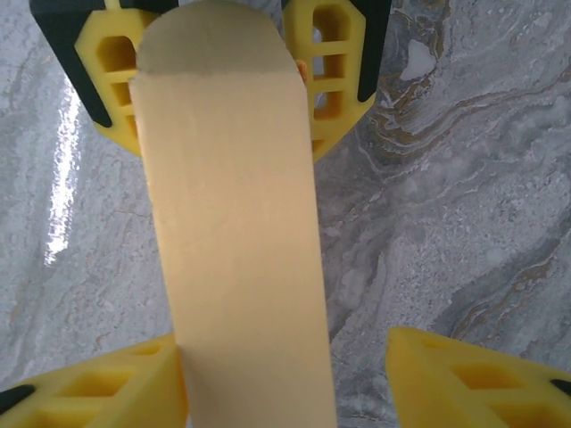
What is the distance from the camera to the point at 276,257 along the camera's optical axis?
0.287 ft

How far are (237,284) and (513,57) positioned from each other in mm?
208

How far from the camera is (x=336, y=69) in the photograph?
106 millimetres

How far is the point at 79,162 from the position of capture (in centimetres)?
18.0

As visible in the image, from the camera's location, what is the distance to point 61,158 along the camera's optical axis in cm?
17.8

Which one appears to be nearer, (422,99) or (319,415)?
(319,415)

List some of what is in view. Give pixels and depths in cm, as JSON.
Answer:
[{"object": "paper box", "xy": [236, 250], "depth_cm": 8.5}]

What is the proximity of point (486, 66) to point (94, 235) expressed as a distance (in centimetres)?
23.7

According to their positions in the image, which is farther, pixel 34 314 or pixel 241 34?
pixel 34 314

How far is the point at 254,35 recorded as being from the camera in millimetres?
87

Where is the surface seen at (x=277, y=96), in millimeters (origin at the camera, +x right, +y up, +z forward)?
(-2, 28, 84)

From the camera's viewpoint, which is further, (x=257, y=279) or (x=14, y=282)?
(x=14, y=282)

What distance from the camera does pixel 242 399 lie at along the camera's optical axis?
8.9 cm

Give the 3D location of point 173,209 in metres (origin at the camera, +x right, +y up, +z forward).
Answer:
(-0.026, 0.001, 0.081)

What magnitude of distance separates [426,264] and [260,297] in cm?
15.5

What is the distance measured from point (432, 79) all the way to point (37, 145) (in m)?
0.212

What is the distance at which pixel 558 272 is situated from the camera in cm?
22.3

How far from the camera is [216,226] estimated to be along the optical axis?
0.083m
